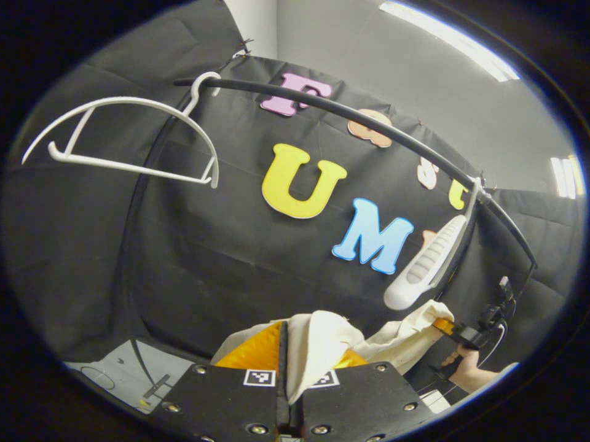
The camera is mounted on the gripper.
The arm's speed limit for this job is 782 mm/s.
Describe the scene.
A curved black rail with two white hangers on it stands in front of a black cloth backdrop decorated with colourful letters. In the foreground, a dark gripper with square markers is at a pale cloth, and a person's hand is visible at the right with another device.
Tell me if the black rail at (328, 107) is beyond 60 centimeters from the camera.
no
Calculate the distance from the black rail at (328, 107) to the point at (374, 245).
76.3 centimeters
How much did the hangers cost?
The photo can't tell me what the hangers cost.
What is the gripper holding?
The gripper appears to be holding a piece of cream-coloured cloth.
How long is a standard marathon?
A standard marathon is about 42.195 kilometres long.
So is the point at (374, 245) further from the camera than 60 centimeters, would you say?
yes
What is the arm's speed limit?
782 mm/s
